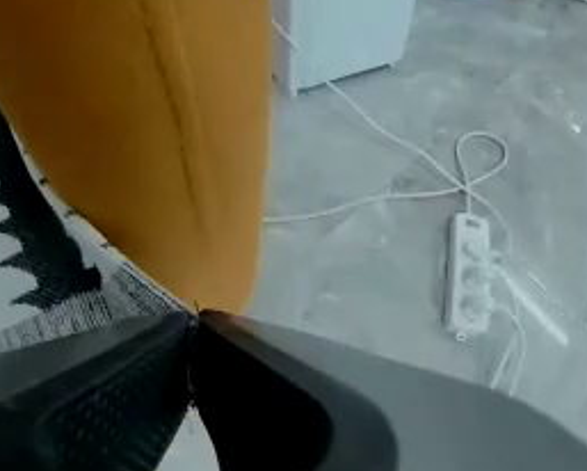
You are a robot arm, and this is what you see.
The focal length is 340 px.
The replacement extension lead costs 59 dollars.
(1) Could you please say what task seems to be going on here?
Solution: Possibly moving a gripper near an orange-yellow object
(2) Range to the white power strip near (467, 259)?
Solution: 64.5 centimeters
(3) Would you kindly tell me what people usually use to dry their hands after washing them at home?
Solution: A hand towel.
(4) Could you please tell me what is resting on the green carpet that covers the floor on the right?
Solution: The floor there is actually bare and grey rather than green carpet, and a power strip with cables is lying on it.
(5) What's the straight distance from the spot at pixel (288, 273) over to the spot at pixel (448, 17)?
Solution: 109.6 centimeters
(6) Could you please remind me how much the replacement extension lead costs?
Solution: The replacement extension lead costs 59 dollars.
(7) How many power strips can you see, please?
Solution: Just one.
